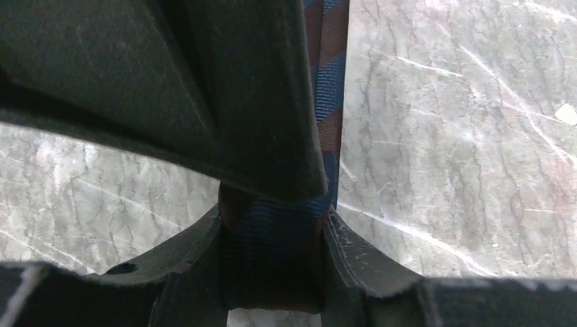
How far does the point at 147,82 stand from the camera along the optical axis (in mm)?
64

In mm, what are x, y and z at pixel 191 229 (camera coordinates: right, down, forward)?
(-29, 20, 104)

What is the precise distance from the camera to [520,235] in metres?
0.147

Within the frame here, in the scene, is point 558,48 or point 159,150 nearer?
point 159,150

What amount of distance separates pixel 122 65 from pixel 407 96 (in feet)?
0.435

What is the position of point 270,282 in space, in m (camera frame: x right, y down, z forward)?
(-0.006, 0.037, 0.110)

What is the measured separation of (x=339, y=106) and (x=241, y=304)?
9.5cm

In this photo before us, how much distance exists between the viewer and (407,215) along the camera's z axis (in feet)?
0.499

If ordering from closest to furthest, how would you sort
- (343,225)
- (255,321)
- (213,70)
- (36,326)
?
1. (36,326)
2. (213,70)
3. (343,225)
4. (255,321)

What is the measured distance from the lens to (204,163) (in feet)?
0.261

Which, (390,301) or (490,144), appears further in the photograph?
(490,144)

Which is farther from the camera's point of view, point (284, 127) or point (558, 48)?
point (558, 48)

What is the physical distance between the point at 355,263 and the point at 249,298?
0.048 metres

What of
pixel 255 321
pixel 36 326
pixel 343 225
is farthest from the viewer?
pixel 255 321

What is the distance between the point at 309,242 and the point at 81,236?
0.115 m

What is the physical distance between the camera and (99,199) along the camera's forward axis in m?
0.164

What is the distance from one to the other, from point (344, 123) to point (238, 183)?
8.9 centimetres

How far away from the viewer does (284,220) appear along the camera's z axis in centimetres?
10.8

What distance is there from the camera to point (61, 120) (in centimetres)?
6.5

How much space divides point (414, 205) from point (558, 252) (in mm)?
63

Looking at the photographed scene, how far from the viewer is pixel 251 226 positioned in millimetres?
109

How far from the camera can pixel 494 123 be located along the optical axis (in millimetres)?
157

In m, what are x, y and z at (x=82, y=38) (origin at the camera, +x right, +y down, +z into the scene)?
(-0.035, -0.021, 0.059)
